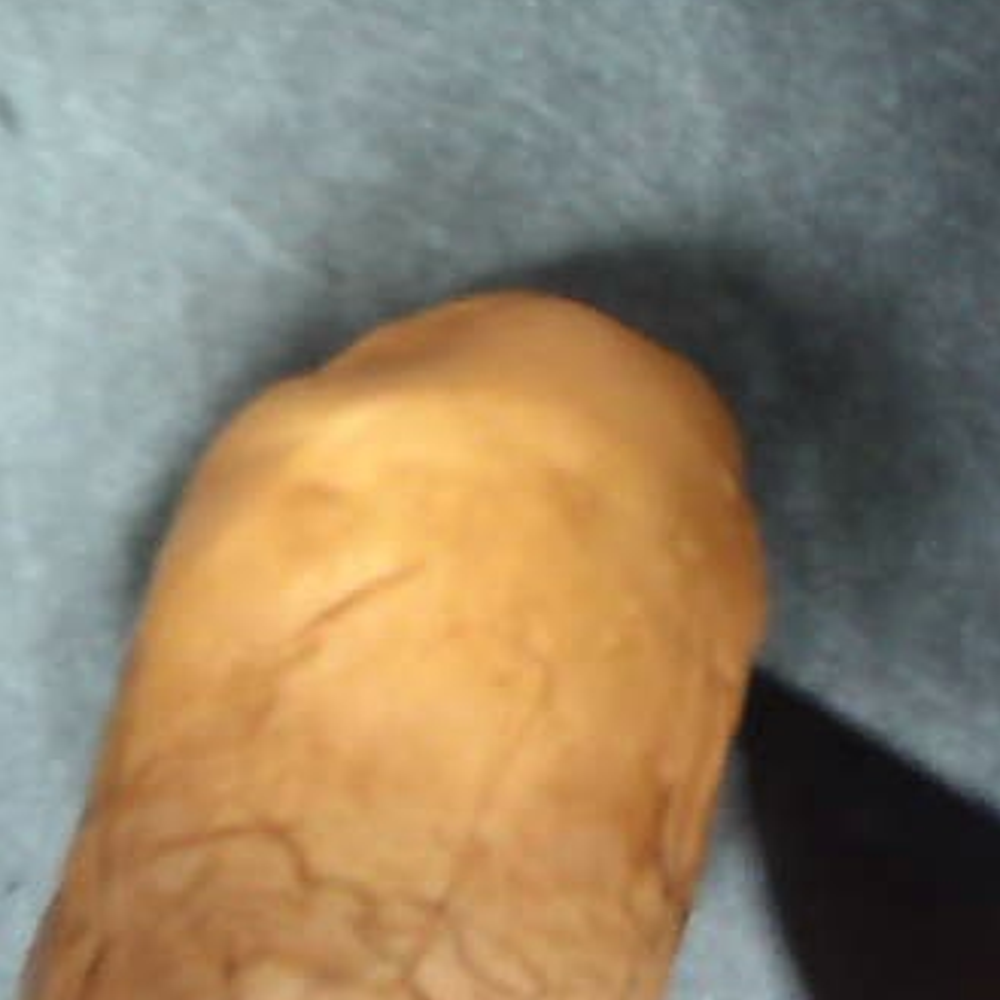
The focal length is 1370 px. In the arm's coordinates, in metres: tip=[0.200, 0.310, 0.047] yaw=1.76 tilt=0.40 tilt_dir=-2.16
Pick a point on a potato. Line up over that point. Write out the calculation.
Potato: at (384, 864)
Where the gripper would land: (314, 719)
Gap right in the picture ~ 0.011 m
Gap up in the picture ~ -0.003 m
Picture right, in the arm's axes = (cos(yaw), sin(yaw)) = (cos(1.76), sin(1.76)) = (-0.188, 0.982)
Picture up, in the arm's axes = (-sin(yaw), cos(yaw)) = (-0.982, -0.188)
Move = gap right * picture right + gap up * picture up = 0.011 * (-0.188, 0.982) + (-0.003) * (-0.982, -0.188) = (0.001, 0.011) m
New position = tip + move = (0.200, 0.310) + (0.001, 0.011) = (0.201, 0.321) m
Length of the move = sqrt(0.001**2 + 0.011**2) = 0.011 m
Lined up before the move (within 0.02 m)? 0.011 < 0.02, so yes
